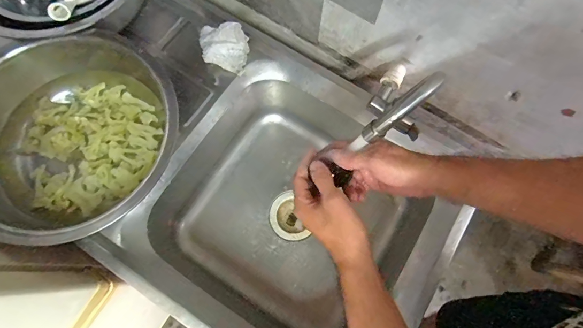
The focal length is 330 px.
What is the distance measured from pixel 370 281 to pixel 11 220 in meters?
0.526

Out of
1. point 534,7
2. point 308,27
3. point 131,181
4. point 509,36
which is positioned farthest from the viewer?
point 308,27

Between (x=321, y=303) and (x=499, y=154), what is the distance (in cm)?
44.2

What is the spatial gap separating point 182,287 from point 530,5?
601 mm

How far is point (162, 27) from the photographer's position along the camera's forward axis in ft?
2.205

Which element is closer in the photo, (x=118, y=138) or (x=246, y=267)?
(x=118, y=138)

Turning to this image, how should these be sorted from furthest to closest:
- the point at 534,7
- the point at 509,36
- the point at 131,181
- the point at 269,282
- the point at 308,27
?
the point at 269,282 > the point at 308,27 > the point at 131,181 > the point at 509,36 > the point at 534,7

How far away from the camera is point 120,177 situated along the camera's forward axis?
54.6 cm

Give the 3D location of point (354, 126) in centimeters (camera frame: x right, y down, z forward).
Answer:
(12.6, -7.5, 65.5)

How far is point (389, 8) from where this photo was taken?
1.577 feet

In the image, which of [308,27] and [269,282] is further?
[269,282]

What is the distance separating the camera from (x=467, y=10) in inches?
16.32

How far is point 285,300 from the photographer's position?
0.673 metres

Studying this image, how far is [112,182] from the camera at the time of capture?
0.543 metres

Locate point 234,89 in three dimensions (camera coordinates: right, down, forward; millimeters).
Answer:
(-112, -146, 650)

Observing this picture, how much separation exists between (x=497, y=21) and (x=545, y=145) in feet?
0.783

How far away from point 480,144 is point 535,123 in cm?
11.4

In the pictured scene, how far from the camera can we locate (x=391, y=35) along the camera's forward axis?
0.519 meters

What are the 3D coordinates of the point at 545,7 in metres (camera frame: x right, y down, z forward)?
(0.278, -0.171, 0.361)

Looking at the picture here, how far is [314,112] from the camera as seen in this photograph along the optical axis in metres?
0.704

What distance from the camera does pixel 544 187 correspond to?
1.068ft

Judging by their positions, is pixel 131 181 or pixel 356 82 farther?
pixel 356 82

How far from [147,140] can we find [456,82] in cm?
52.0
